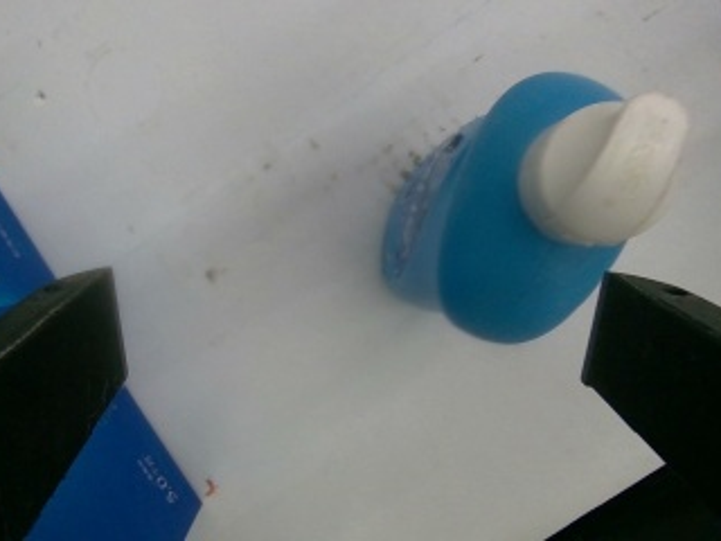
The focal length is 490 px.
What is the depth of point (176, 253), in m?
0.30
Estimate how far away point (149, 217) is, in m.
0.30
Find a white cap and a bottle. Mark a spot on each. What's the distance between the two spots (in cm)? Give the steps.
White cap: pixel (600, 161), depth: about 10.7 cm
Bottle: pixel (523, 201), depth: about 12.8 cm
Difference in the image plane: about 1.0 cm
Depth difference = 12.8 - 10.7 = 2.1 cm
Distance = sqrt(difference in the image plane^2 + depth difference^2) = sqrt(1.0^2 + 2.1^2) = 2.3 cm
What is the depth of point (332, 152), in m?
0.30
